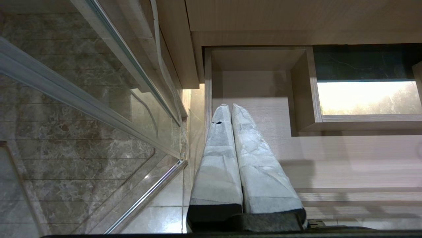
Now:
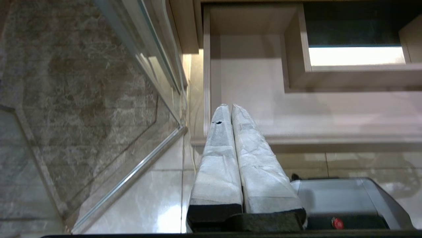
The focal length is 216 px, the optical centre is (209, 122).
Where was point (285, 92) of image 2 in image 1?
[292, 133]
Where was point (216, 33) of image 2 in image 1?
[218, 69]
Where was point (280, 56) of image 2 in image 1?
[286, 94]
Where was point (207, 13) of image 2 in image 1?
[209, 53]
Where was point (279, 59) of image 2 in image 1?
[285, 97]
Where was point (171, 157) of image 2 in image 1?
[171, 192]
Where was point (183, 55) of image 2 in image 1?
[182, 90]
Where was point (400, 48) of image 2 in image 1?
[414, 83]
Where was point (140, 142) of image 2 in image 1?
[138, 176]
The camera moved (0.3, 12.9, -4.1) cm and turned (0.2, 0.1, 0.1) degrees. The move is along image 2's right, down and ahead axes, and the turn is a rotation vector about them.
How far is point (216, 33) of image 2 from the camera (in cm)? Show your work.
In image 1: (218, 69)
Lens distortion: small
Without the rotation = (218, 69) rotated by (-0.2, -0.1, -0.1) degrees = (218, 70)
Parallax in y = 70 − 33 = 37 px
Pixels from centre = 70 − 122 = -52 px
Depth = (focal length × move down − pixels from centre × move ahead) ÷ parallax = (216 × 12.9 − (-52) × (-4.1)) ÷ 37 = (2786.4 − 213.2) ÷ 37 = 2573.2 ÷ 37 = 69.5 cm
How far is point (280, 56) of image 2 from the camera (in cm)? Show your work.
In image 1: (286, 94)
Lens distortion: small
Without the rotation = (286, 94) rotated by (-0.2, -0.1, -0.1) degrees = (285, 95)
Parallax in y = 95 − 56 = 39 px
Pixels from centre = 95 − 122 = -27 px
Depth = (focal length × move down − pixels from centre × move ahead) ÷ parallax = (216 × 12.9 − (-27) × (-4.1)) ÷ 39 = (2786.4 − 110.7) ÷ 39 = 2675.7 ÷ 39 = 68.6 cm
